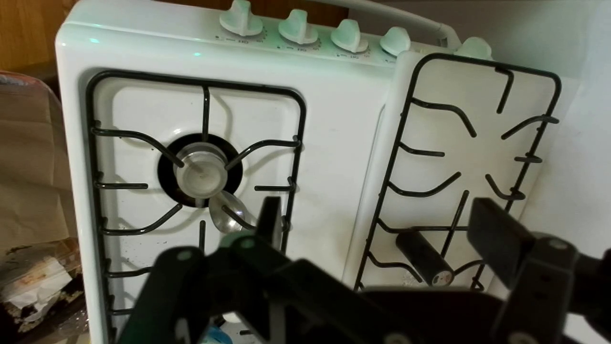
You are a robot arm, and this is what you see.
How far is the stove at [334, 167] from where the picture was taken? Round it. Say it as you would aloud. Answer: forty-six centimetres
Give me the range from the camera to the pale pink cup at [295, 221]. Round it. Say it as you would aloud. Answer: not in the image
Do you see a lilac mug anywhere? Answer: no
